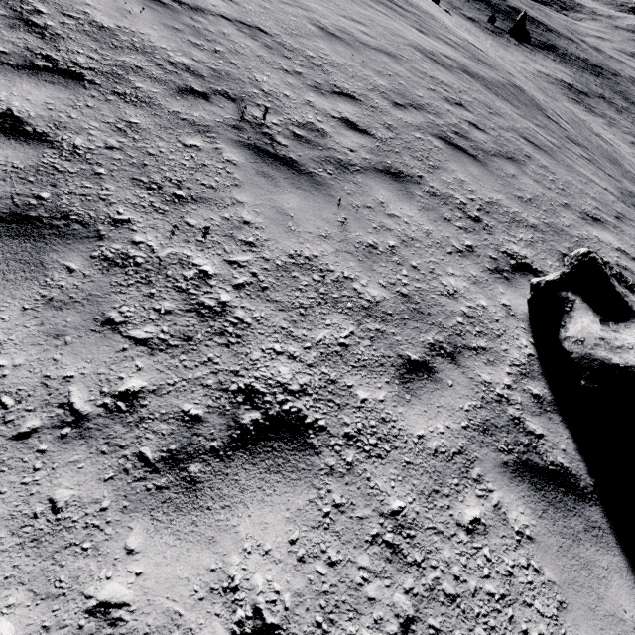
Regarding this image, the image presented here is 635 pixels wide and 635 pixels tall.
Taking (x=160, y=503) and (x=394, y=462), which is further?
(x=394, y=462)

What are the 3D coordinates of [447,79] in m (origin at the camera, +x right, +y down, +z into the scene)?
(3.63, -6.61, 8.84)

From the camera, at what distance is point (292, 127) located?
168 inches

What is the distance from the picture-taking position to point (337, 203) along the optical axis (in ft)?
12.0

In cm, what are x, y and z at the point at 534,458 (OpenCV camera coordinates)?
(176, 115, 258)

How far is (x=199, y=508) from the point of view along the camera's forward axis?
1.65 m

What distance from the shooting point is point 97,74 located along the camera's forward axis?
3.41 metres

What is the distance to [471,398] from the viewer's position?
2723mm

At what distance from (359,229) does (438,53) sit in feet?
36.5

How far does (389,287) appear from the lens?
3193mm

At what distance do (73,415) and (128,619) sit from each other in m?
0.97

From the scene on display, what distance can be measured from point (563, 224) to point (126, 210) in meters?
6.86

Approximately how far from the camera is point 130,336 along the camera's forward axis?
2023 mm

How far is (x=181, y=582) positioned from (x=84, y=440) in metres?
0.84

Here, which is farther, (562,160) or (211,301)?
(562,160)

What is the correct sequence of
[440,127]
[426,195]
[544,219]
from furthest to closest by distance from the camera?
[440,127], [544,219], [426,195]

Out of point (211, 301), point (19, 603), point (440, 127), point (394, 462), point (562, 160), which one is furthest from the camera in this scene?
point (562, 160)

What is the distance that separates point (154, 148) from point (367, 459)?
11.1 ft

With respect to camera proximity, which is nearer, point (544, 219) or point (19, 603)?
point (19, 603)

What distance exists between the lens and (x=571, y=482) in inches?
101

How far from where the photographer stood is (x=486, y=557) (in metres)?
2.01

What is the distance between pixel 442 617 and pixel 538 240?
17.0ft

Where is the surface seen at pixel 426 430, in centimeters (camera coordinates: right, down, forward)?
(82, 85, 239)
